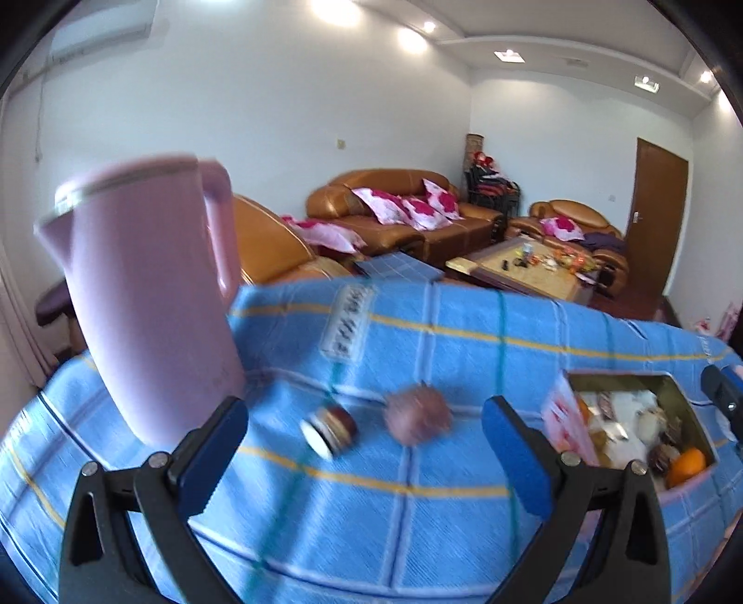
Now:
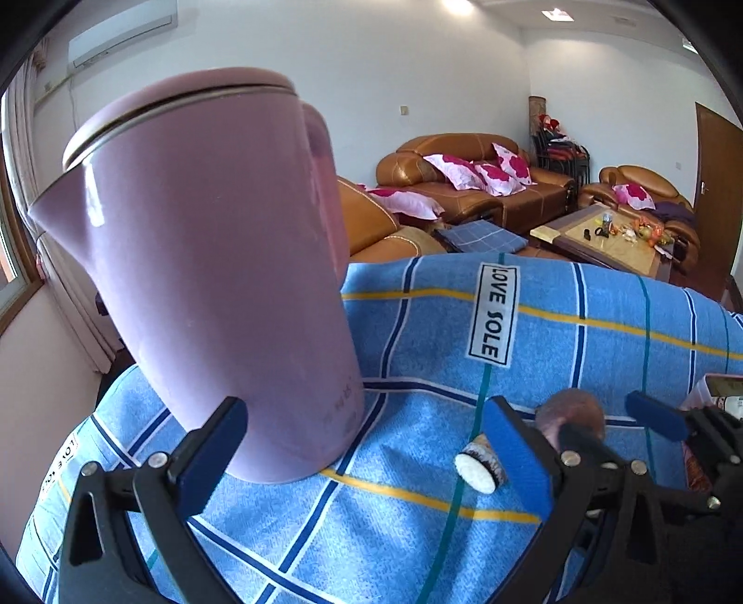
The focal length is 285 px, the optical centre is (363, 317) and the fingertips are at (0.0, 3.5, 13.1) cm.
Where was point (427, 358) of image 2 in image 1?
[290, 355]
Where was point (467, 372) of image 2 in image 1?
[320, 364]
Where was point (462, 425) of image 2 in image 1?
[312, 404]
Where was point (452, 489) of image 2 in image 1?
[302, 452]
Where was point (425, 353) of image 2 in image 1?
[288, 351]
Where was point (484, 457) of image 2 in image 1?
[321, 429]
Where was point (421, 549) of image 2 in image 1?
[273, 496]
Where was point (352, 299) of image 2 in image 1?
[243, 315]
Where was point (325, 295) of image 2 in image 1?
[212, 310]
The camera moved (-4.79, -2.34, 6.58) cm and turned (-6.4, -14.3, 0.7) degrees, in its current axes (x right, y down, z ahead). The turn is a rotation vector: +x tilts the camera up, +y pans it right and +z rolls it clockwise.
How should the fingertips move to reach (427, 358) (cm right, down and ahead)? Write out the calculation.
Match in image 1: (290, 355)
Lens distortion: small
Without the rotation = (290, 355) rotated by (6.4, 14.3, -0.7) degrees = (363, 323)
Disparity in x = 363 − 427 = -64 px
Pixels from centre = 363 − 363 = 0 px
Depth = (focal length × move right − pixels from centre × move ahead) / disparity = (285 × (-4.79) − 0 × 6.58) / (-64) = (-1365.15 − 0) / (-64) = -1365.15 / (-64) = 21.3 cm
Right of the camera ≈ 5.0 cm
Down from the camera ≈ 3.2 cm
From the fingertips = (right, down, depth) − fingertips = (5.0, 3.2, 21.3) − (0.0, 3.5, 13.1) = (5.0, -0.3, 8.2) cm
Between the fingers? no
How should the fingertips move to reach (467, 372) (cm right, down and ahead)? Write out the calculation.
Match in image 1: (320, 364)
Lens distortion: too large to triangulate
Depth by eye ≈ 19.2 cm
Right of the camera ≈ 7.4 cm
Down from the camera ≈ 3.9 cm
From the fingertips = (right, down, depth) − fingertips = (7.4, 3.9, 19.2) − (0.0, 3.5, 13.1) = (7.4, 0.4, 6.1) cm
Between the fingers? no
